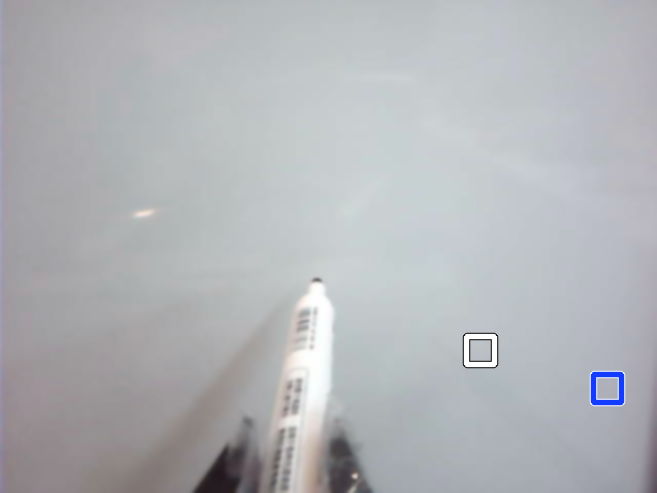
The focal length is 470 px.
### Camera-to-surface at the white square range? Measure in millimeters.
Relative to the camera, the surface at the white square sits at a depth of 242 millimetres.

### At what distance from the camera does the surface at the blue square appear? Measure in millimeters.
The surface at the blue square sits 232 millimetres from the camera.

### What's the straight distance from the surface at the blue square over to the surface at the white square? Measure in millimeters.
Between the surface at the blue square and the surface at the white square, the distance is 62 millimetres.

